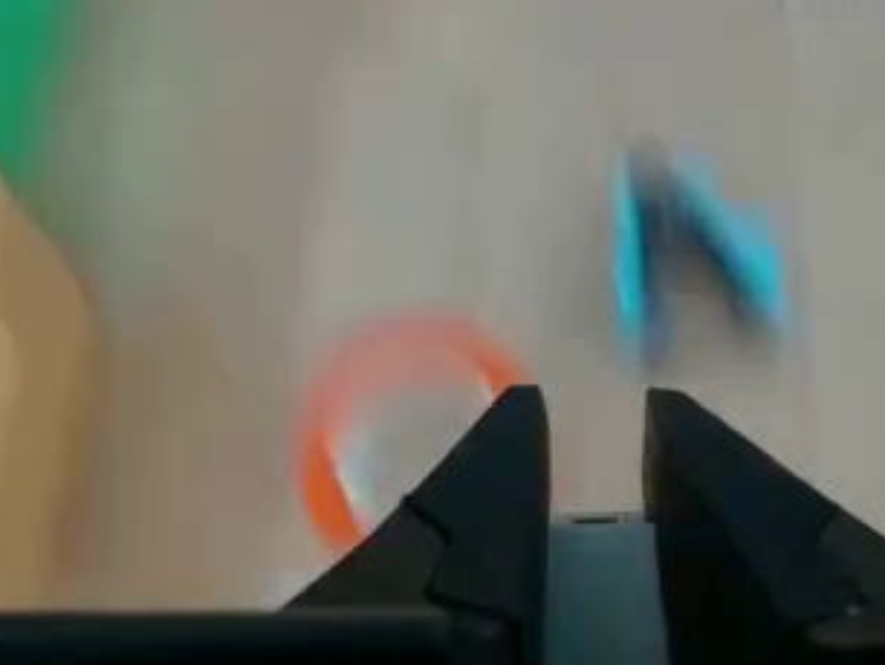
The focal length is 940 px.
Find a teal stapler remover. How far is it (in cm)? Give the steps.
Location: (640, 258)
Opposite edges: (615, 258), (769, 235)
Apparent size = √((769 − 615)² + (258 − 235)²) = 156 px
Actual size ≈ 4.6 cm
Distance = focal length × actual size / apparent size = 940 × 4.6 / 156 = 27.7 cm
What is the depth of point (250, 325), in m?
0.271
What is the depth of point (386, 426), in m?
0.252
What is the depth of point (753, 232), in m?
0.271
